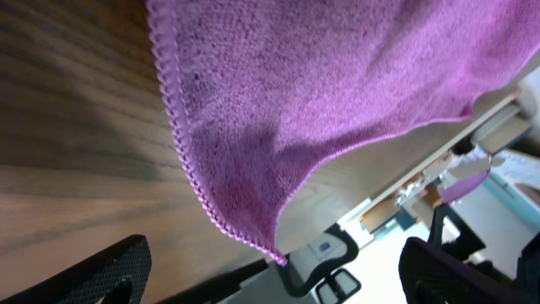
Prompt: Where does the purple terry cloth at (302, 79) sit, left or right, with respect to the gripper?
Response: right

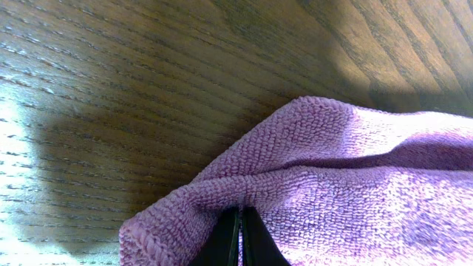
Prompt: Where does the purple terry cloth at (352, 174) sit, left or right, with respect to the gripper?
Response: right

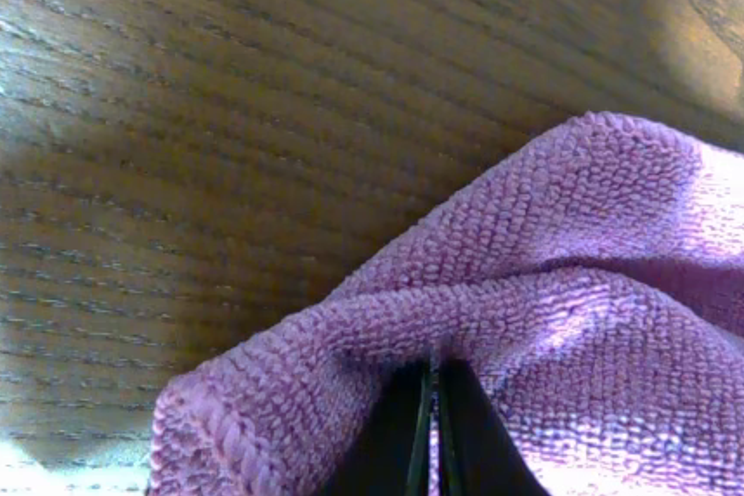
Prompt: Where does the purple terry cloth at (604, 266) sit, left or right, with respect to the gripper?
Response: right

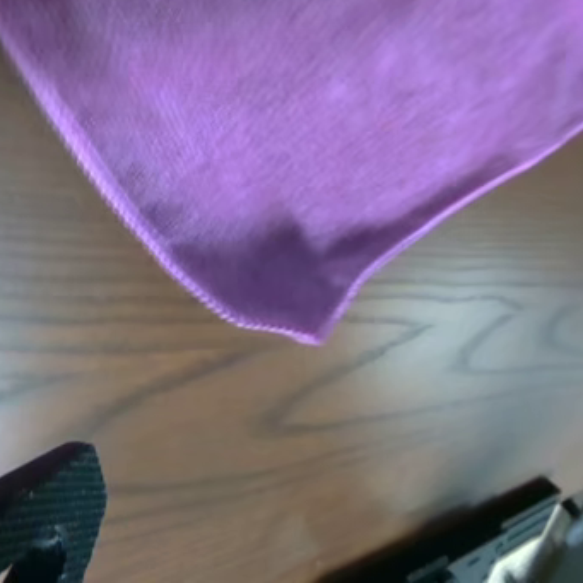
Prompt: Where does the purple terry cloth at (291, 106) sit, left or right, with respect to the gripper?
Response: left

